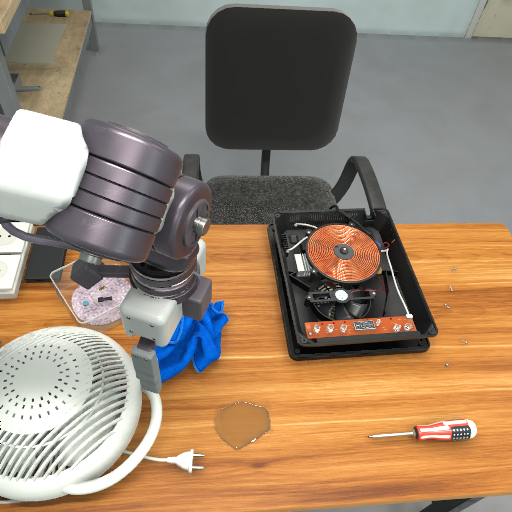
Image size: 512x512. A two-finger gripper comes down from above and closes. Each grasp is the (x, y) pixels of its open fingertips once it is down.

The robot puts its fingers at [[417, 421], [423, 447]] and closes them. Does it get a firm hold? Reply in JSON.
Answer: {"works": true}

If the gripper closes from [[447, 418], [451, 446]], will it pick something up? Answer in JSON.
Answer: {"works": true}

